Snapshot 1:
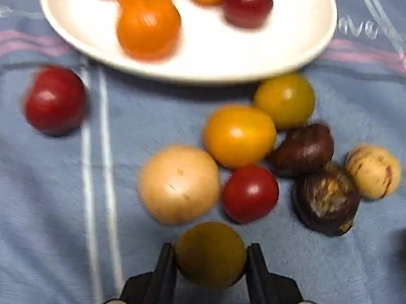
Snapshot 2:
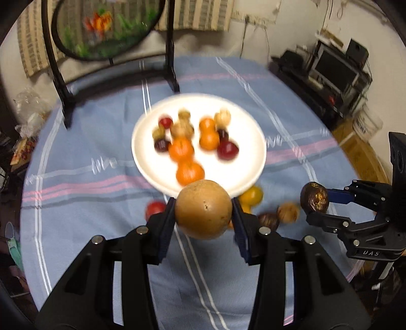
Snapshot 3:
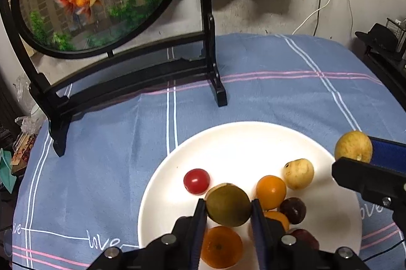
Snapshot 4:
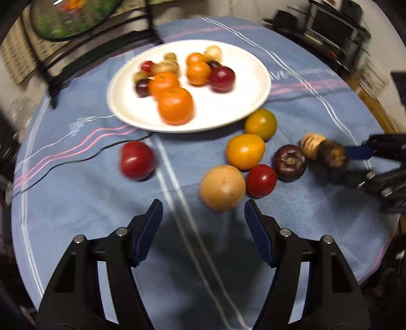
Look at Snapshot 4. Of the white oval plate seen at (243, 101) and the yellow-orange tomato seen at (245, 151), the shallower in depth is the yellow-orange tomato.
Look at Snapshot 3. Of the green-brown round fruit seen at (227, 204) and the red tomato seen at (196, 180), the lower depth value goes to the green-brown round fruit.
